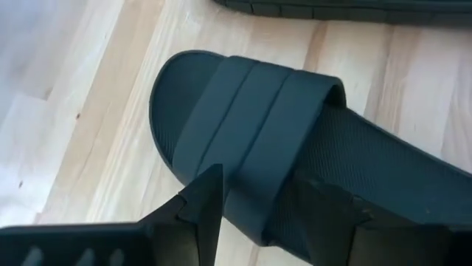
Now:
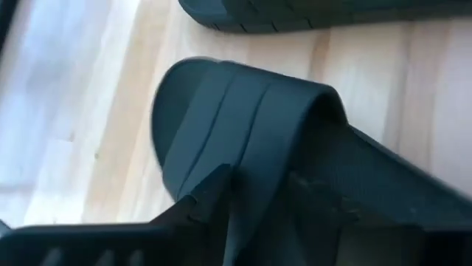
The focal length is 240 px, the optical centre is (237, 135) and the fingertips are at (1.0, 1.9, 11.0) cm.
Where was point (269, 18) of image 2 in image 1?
[280, 1]
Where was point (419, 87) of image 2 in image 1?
[394, 79]
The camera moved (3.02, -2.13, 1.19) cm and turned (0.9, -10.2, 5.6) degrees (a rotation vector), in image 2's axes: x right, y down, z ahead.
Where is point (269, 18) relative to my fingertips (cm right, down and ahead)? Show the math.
Match in image 1: (280, 1)
Lens distortion: small
With the camera's turn undone = (280, 1) rotated by (-0.9, 10.2, -5.6) degrees = (311, -6)
Disparity in x = 311 − 269 = 42 px
Pixels from centre = 311 − 237 = 74 px
Depth = (focal length × move right − pixels from centre × move ahead) ÷ disparity = (240 × 3.02 − 74 × 1.19) ÷ 42 = (724.8 − 88.06) ÷ 42 = 636.74 ÷ 42 = 15.2 cm
Right of the camera = (x − centre x) × depth ÷ focal length = (269 − 237) × 15.2 ÷ 240 = 2.0 cm
Down from the camera = (y − centre y) × depth ÷ focal length = (18 − 135) × 15.2 ÷ 240 = -7.4 cm
From the fingertips = (right, down, depth) − fingertips = (2.0, -7.4, 15.2) − (1.0, 1.9, 11.0) = (1.0, -9.3, 4.2) cm
Between the fingers? no
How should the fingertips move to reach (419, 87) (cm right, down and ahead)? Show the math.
Match in image 1: (394, 79)
Lens distortion: small
With the camera's turn undone = (394, 79) rotated by (-0.9, 10.2, -5.6) degrees = (455, 56)
Disparity in x = 455 − 419 = 36 px
Pixels from centre = 455 − 237 = 218 px
Depth = (focal length × move right − pixels from centre × move ahead) ÷ disparity = (240 × 3.02 − 218 × 1.19) ÷ 36 = (724.8 − 259.42) ÷ 36 = 465.38 ÷ 36 = 12.9 cm
Right of the camera = (x − centre x) × depth ÷ focal length = (419 − 237) × 12.9 ÷ 240 = 9.8 cm
Down from the camera = (y − centre y) × depth ÷ focal length = (87 − 135) × 12.9 ÷ 240 = -2.6 cm
From the fingertips = (right, down, depth) − fingertips = (9.8, -2.6, 12.9) − (1.0, 1.9, 11.0) = (8.8, -4.5, 1.9) cm
Between the fingers? no
